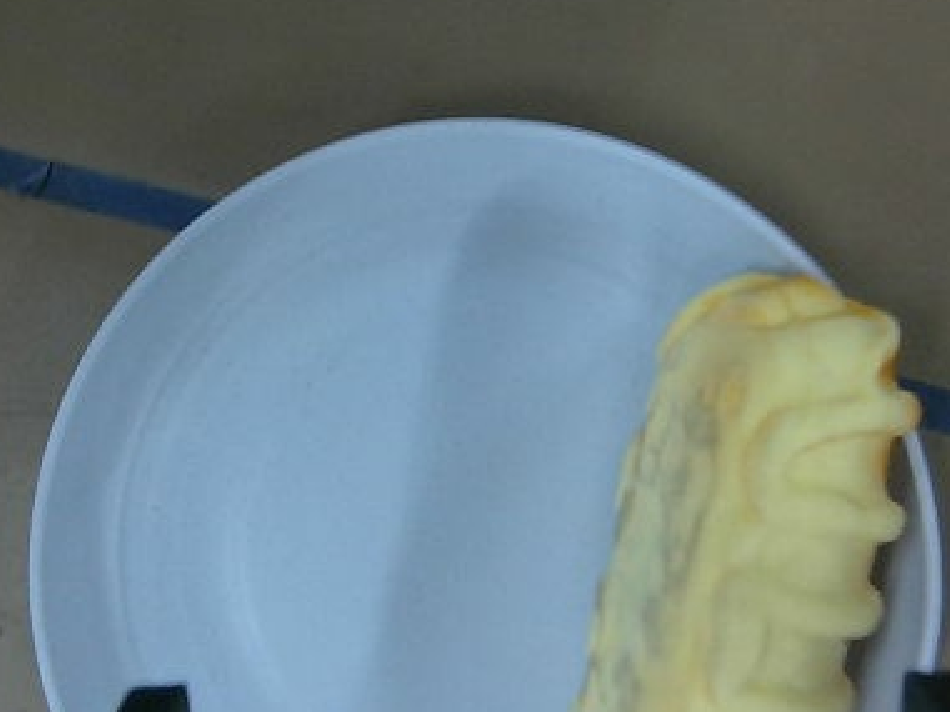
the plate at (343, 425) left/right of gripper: left
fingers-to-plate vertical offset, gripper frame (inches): up by 0.4
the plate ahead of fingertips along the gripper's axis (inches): 4.8
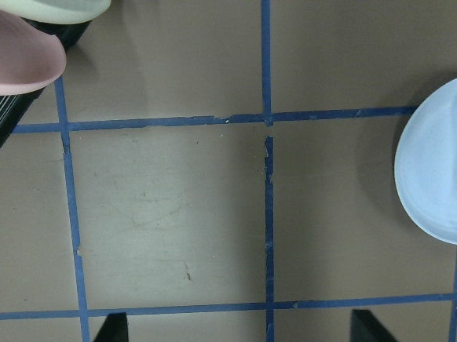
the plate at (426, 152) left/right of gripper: right
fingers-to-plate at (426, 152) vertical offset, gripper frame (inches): up by 2.8
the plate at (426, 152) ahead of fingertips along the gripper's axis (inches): 11.1
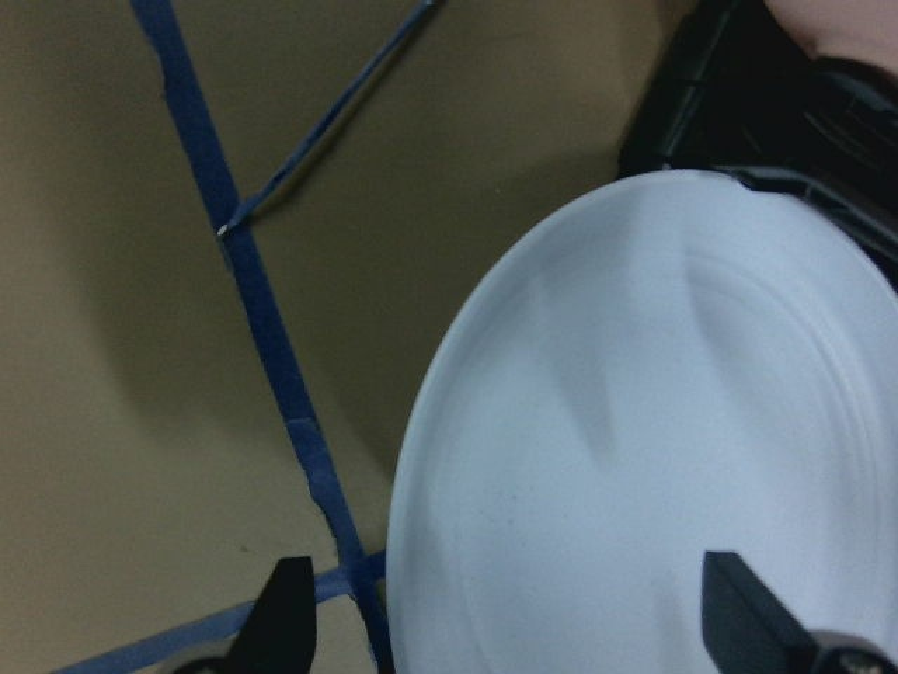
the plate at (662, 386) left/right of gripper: right
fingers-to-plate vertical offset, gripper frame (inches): up by 1.4
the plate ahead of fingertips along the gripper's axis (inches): 2.2
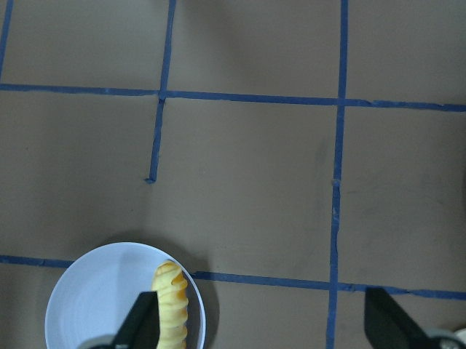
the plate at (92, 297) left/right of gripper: left
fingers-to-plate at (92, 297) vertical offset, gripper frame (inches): down by 5.3
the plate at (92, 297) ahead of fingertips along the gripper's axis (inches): 10.5
